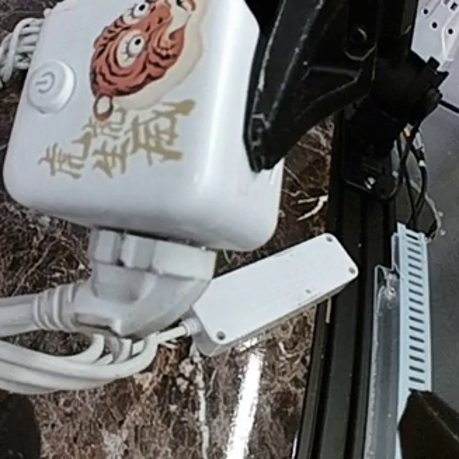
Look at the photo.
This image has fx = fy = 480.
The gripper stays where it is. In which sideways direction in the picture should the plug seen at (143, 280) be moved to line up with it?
right
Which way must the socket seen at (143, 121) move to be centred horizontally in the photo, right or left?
right
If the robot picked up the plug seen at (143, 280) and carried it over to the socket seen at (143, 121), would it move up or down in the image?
up
